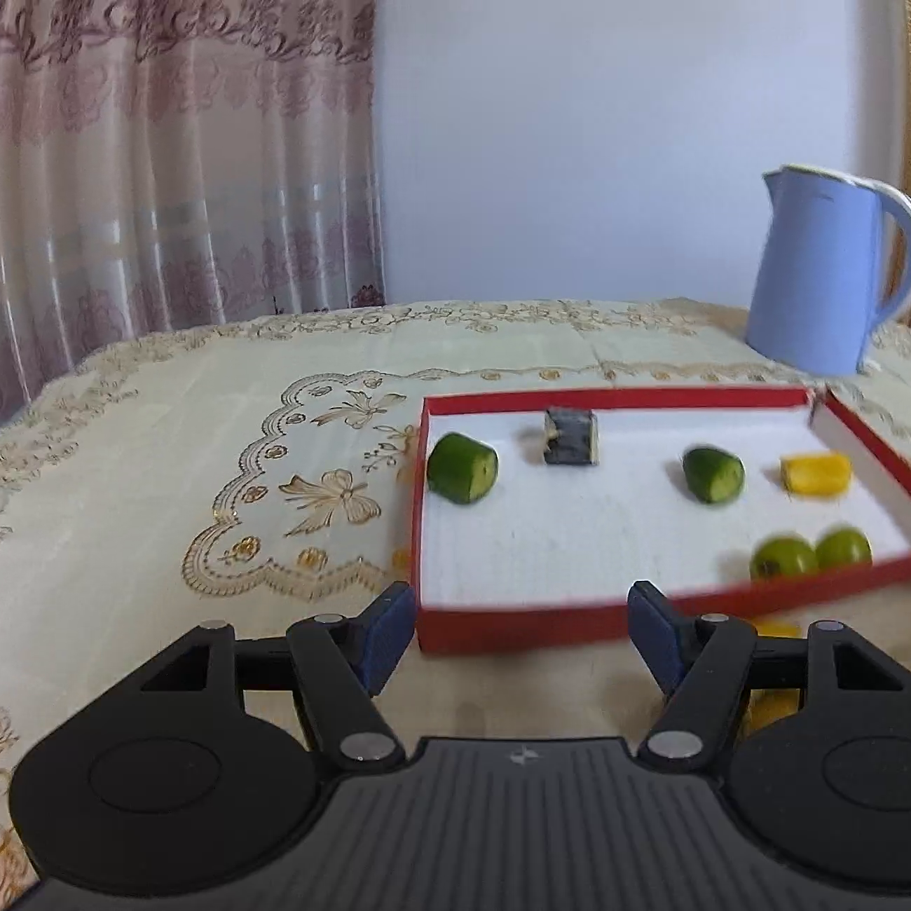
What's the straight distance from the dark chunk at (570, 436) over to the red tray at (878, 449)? Approx. 23.1 centimeters.
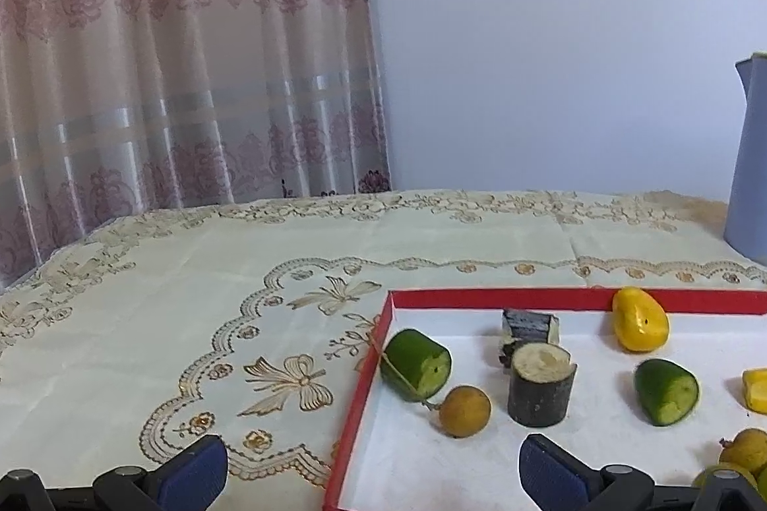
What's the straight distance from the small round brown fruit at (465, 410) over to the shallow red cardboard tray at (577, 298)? Approx. 13.3 centimeters.
